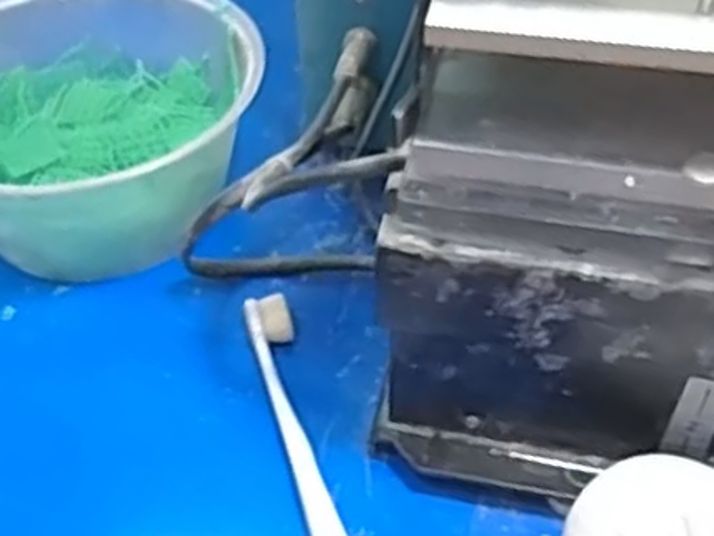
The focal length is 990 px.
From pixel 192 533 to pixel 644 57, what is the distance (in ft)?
0.750

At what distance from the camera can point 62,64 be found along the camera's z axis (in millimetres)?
511

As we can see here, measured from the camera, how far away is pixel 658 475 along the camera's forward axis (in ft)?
1.058

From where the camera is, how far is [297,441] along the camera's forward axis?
0.378m

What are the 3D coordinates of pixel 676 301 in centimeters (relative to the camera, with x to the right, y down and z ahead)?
(9.4, 1.0, 29.5)

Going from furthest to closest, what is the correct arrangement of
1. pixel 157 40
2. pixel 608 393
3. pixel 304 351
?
1. pixel 157 40
2. pixel 304 351
3. pixel 608 393

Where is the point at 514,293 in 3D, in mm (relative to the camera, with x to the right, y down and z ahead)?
(49, 8, 308)

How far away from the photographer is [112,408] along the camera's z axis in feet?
1.322

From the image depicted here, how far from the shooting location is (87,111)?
48.6 cm

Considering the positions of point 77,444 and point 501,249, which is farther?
point 77,444

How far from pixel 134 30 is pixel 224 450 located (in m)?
0.237

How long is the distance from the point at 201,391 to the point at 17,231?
0.114m

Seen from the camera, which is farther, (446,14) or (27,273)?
(27,273)

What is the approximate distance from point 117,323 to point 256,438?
0.092 metres

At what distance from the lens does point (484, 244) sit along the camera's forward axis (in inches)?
12.06

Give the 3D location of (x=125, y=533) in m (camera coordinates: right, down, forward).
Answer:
(-0.087, 0.100, 0.365)

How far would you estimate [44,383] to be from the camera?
41.1 cm

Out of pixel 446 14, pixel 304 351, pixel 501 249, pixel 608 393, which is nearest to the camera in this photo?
pixel 446 14

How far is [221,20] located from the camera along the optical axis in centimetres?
47.9

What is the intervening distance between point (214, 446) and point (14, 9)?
0.843 feet

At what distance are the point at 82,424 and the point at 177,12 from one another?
21.6 cm

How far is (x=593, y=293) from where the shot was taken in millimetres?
301

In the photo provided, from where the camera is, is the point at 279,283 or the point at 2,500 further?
the point at 279,283
